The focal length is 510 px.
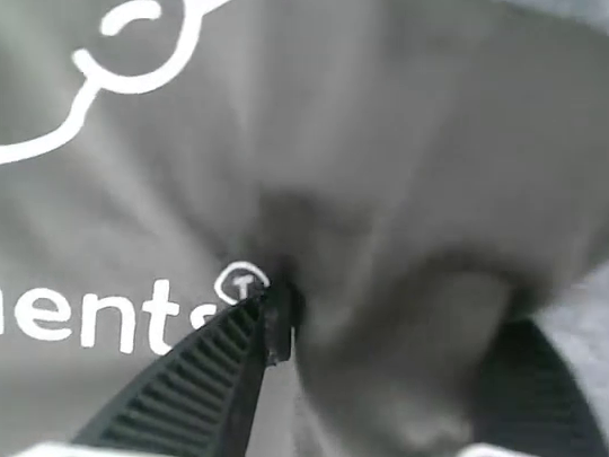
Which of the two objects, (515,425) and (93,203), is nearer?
(515,425)

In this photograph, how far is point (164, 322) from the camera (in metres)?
0.139

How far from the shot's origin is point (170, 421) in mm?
86

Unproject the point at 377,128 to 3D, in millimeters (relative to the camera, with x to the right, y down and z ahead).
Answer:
(16, -22, 109)

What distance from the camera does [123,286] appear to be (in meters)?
0.138

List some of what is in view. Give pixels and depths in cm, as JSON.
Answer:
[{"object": "black shirt", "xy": [431, 172], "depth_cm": 10.9}]

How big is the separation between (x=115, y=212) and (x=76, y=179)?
0.012 meters

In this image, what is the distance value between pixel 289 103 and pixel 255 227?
1.24 inches

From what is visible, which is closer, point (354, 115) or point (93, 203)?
point (354, 115)

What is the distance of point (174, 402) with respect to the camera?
0.297ft

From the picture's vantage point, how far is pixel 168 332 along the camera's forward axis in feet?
0.459

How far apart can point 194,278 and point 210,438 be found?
55mm

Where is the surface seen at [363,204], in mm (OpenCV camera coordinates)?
(13, -5, 114)

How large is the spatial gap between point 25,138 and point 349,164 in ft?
0.265

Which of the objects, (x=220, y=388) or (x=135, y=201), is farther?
(x=135, y=201)

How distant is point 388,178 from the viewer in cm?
11.1

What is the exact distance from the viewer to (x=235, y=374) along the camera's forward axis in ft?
0.324

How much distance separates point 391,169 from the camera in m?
0.111
